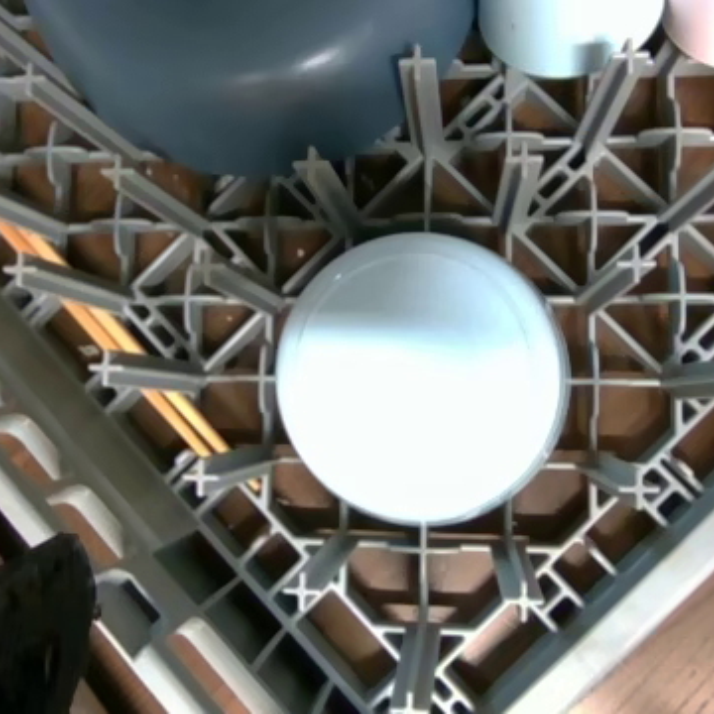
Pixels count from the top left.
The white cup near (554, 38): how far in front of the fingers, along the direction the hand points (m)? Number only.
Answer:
0.205
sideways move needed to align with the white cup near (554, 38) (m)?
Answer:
right by 0.060
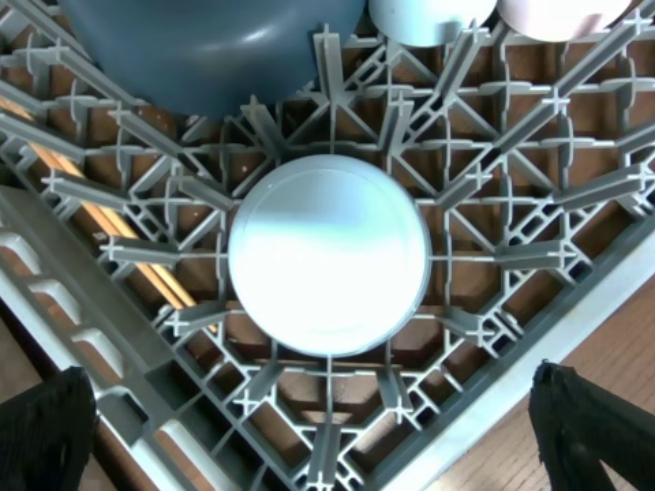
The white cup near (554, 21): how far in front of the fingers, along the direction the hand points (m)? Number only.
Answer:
0.204
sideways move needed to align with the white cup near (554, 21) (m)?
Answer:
right by 0.139
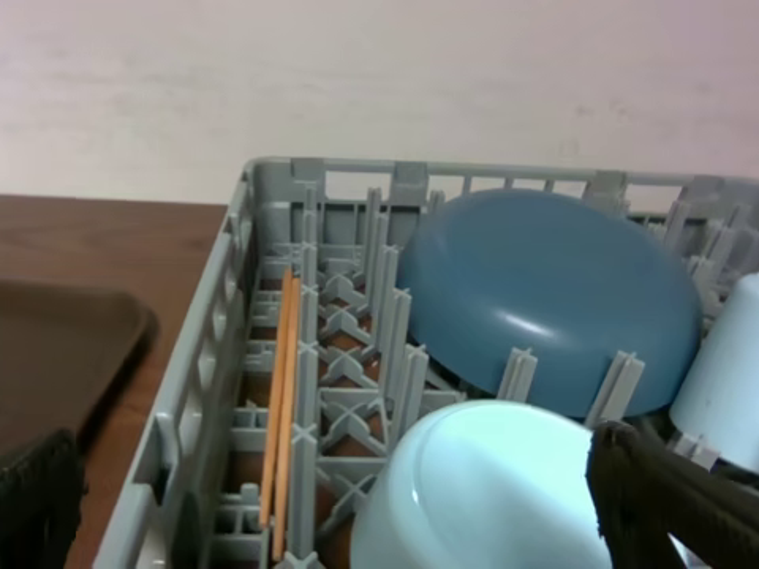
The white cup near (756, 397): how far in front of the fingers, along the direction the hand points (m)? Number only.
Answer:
0.124
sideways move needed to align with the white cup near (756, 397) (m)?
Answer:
right by 0.202
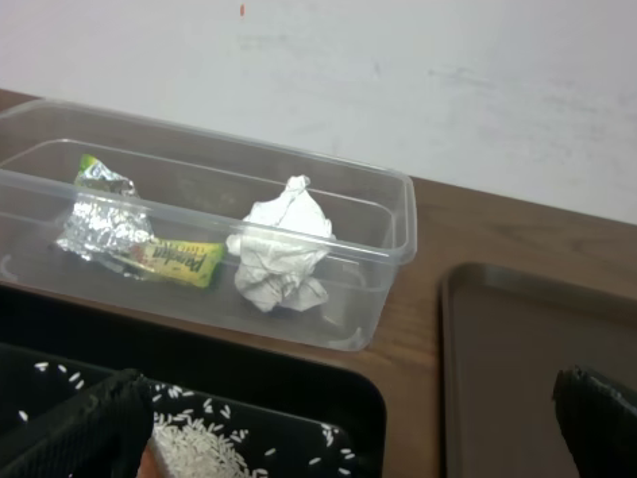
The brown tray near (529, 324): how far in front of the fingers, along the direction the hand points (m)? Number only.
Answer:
0.242
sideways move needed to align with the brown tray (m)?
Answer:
right by 0.158
